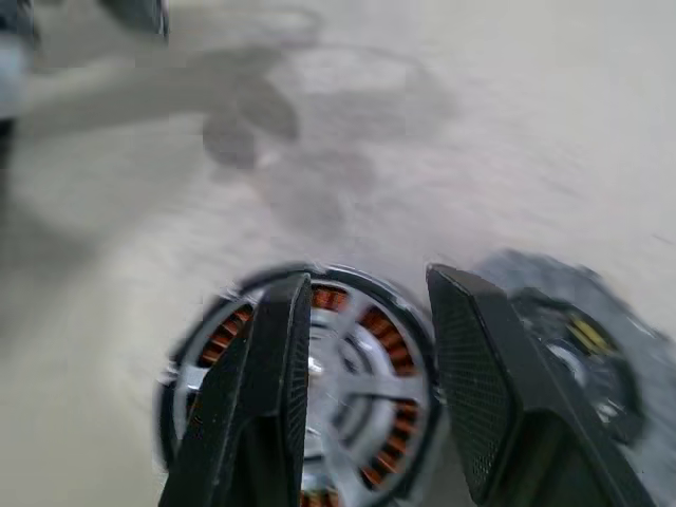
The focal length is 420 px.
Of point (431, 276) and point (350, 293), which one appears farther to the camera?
point (350, 293)

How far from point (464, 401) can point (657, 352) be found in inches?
4.52

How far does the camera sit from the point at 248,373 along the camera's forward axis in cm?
6.6

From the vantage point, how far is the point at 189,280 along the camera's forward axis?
7.62 inches

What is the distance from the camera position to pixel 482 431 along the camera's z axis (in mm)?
67

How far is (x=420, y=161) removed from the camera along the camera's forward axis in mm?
232

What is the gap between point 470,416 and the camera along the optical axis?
72mm

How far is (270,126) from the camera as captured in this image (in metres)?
0.258

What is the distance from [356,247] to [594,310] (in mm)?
100

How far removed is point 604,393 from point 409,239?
0.098m

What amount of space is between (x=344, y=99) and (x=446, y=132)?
2.77 inches

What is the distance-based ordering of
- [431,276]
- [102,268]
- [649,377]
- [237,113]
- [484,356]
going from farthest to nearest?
[237,113]
[102,268]
[649,377]
[431,276]
[484,356]

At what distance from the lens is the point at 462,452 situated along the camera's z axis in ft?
0.249

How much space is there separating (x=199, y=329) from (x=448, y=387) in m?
0.097

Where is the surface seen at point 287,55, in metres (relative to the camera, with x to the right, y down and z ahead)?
(-0.032, -0.145, 0.302)

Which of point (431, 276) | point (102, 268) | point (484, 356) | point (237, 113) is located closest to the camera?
point (484, 356)

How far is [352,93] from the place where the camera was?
10.81 inches

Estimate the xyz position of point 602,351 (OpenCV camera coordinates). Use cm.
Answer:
(9.5, 3.4, 14.4)

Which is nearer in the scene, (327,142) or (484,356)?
(484,356)

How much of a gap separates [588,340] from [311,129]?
0.604 ft

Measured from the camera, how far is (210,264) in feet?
0.651

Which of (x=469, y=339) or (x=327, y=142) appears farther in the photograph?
(x=327, y=142)

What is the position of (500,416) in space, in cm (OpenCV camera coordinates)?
(2.5, 2.4, 6.2)
